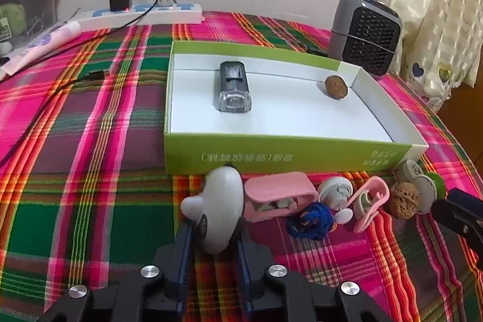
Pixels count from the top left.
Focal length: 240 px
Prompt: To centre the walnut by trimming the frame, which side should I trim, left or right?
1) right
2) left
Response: 2

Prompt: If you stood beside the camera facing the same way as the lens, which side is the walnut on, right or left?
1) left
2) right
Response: 2

